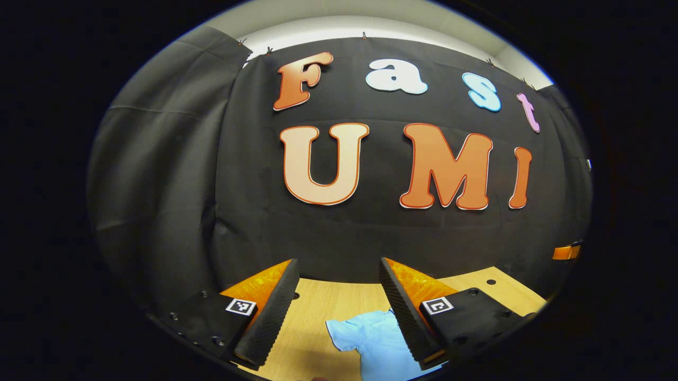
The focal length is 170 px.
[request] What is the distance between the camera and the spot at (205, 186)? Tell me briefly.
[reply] Measured from the camera, the spot at (205, 186) is 0.505 metres away.
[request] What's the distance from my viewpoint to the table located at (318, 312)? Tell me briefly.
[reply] From the lens, the table located at (318, 312) is about 0.425 metres away.
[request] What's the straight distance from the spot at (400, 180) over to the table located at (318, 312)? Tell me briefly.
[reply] The spot at (400, 180) and the table located at (318, 312) are 0.568 metres apart.
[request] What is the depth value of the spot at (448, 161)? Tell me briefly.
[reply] The spot at (448, 161) lies at roughly 0.481 metres from the camera.
